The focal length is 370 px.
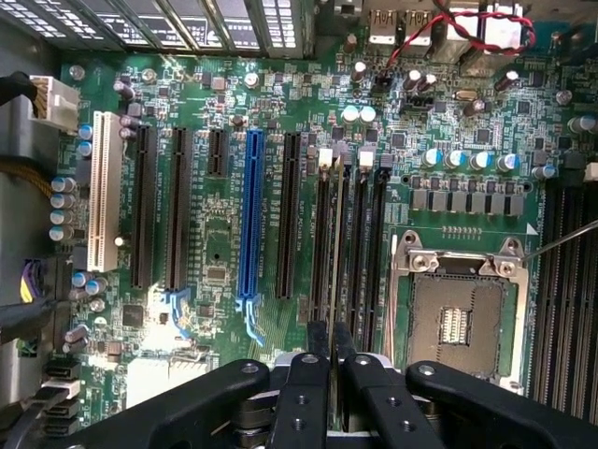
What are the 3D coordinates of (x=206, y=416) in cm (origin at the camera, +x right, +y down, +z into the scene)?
(-2.2, 4.4, 8.6)

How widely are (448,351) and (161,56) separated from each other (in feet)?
0.747

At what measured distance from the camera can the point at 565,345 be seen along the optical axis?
0.648 ft

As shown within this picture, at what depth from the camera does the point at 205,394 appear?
8.8 centimetres

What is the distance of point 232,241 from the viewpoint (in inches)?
8.10

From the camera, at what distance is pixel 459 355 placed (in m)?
0.202

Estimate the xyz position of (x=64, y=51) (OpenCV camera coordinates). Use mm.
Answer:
(-132, -99, 204)

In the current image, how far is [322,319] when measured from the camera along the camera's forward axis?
0.203m

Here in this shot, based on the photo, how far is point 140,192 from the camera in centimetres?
19.7

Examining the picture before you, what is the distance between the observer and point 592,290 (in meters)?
0.198

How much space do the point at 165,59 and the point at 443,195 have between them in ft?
0.556

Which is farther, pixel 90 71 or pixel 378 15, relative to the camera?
pixel 90 71

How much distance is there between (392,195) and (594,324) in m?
0.131

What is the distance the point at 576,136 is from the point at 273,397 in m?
0.210

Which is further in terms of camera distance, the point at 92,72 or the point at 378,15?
the point at 92,72

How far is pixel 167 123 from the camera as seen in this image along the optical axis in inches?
8.05

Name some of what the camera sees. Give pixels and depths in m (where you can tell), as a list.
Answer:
- blue socket (251, 215): 0.197 m
- processor socket (457, 317): 0.201 m
- ram (334, 246)
- motherboard (216, 253): 0.205 m
